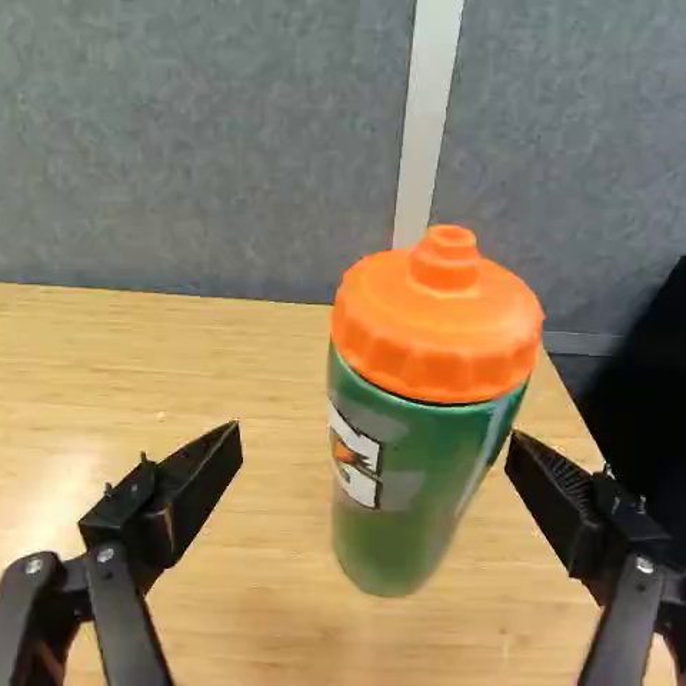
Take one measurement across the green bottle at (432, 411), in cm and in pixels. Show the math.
True size: about 6.6 cm
Edge pixels: (329, 411), (516, 411)
Size in the image = 516 - 329 = 187 px
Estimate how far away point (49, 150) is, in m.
0.381
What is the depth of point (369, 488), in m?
0.138
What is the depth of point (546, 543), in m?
0.256
